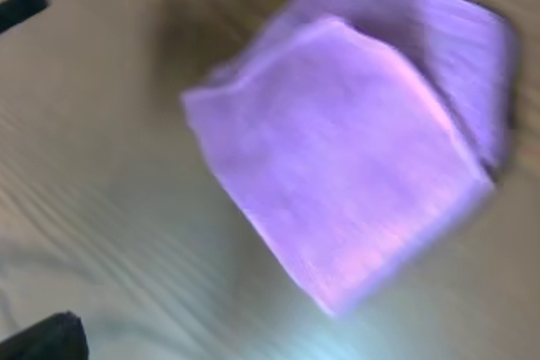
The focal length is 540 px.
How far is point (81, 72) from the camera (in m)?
0.382
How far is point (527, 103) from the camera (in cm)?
30.4
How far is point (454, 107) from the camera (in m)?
0.274
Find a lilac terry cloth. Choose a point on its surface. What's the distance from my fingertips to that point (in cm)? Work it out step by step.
Where the fingertips would meet: pixel (338, 357), depth ~ 9.5 cm
Lilac terry cloth: pixel (353, 131), depth ~ 28.1 cm
Ahead = object depth - fingertip depth = 28.1 - 9.5 = 18.6 cm
Right of the fingertips ~ 0.7 cm
Down from the fingertips ~ -4.9 cm
Distance = sqrt(ahead**2 + right**2 + down**2) = sqrt(18.6**2 + 0.7**2 + (-4.9)**2) = 19.2 cm
